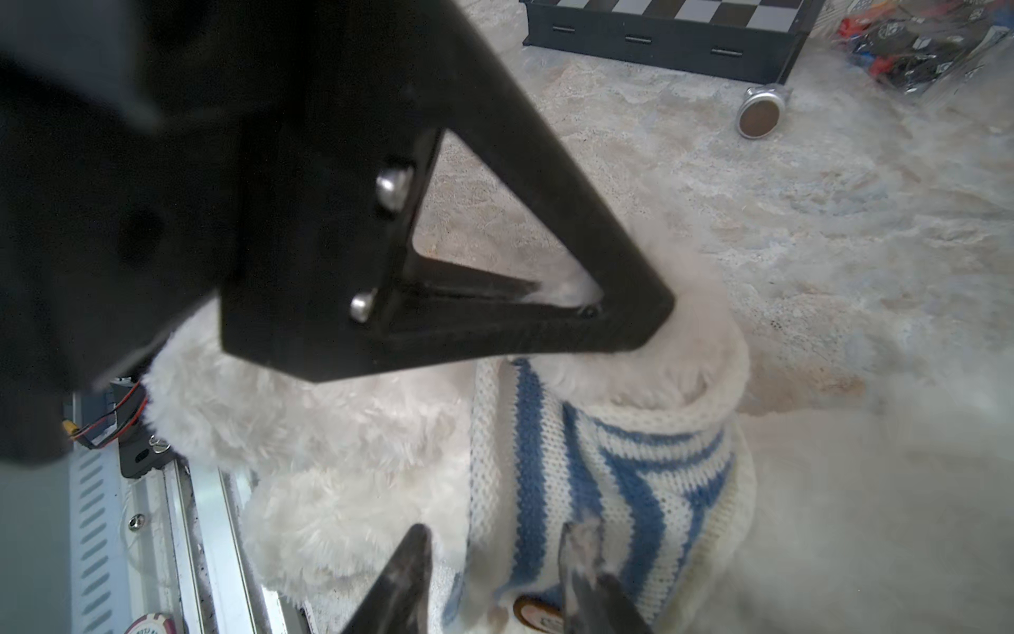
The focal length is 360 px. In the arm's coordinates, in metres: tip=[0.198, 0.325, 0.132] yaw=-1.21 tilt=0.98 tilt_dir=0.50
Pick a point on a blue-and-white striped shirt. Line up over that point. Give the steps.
Blue-and-white striped shirt: at (603, 482)
Going straight down, the gripper lands at: (484, 545)
Offset right in the image ≈ 0.032 m
Offset up in the image ≈ 0.012 m
Image right, in the arm's axes = (cos(yaw), sin(yaw)) = (cos(-1.21), sin(-1.21)) = (0.353, -0.936)
Image up, in the arm's axes = (-sin(yaw), cos(yaw)) = (0.936, 0.353)
Move = offset right × image right + offset up × image up = 0.032 × (0.353, -0.936) + 0.012 × (0.936, 0.353) = (0.023, -0.026) m
Goal = tip + move = (0.198, 0.325) + (0.023, -0.026) = (0.221, 0.299) m
Distance to move = √(0.023² + (-0.026)²) = 0.035 m
Already lined up (within 0.02 m)? 0.035 ≥ 0.02, so no
